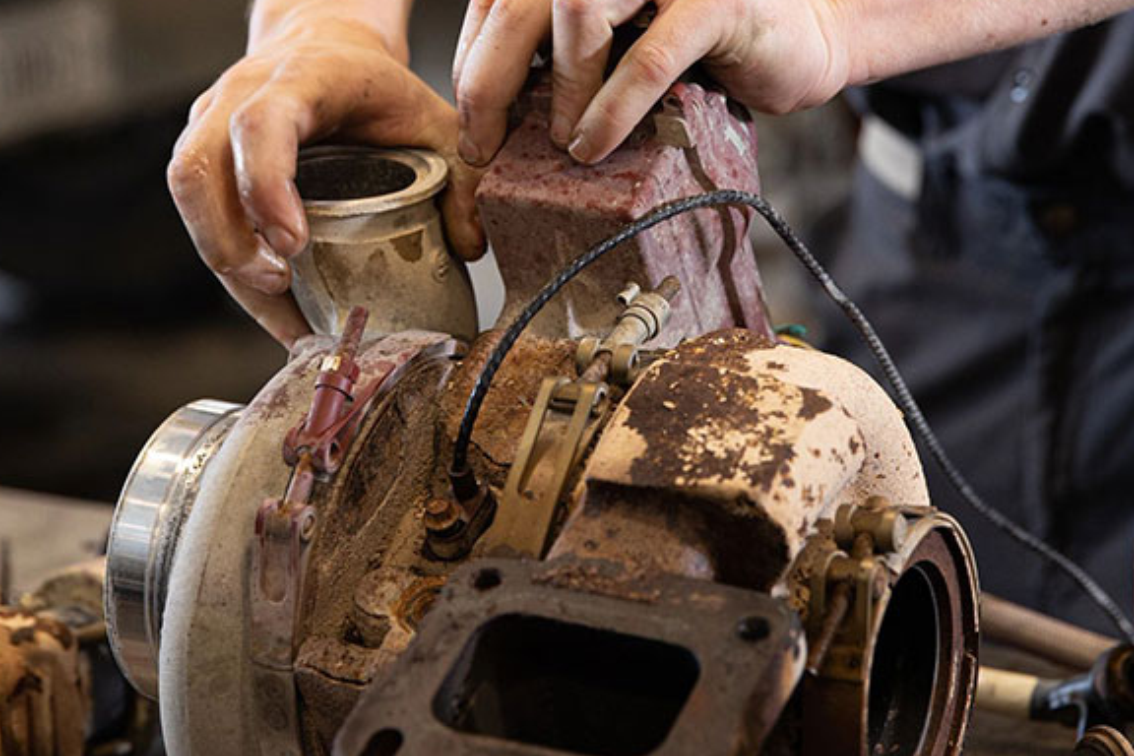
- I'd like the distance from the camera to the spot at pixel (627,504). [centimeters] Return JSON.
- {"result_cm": 102.8}
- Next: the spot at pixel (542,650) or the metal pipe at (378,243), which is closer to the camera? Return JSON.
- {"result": "spot at pixel (542,650)"}
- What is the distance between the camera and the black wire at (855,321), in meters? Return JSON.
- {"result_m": 1.176}
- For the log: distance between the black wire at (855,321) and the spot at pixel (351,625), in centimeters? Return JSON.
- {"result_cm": 22.9}
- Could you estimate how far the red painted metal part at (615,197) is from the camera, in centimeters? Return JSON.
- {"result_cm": 112.4}
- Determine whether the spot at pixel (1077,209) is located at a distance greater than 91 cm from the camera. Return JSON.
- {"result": true}
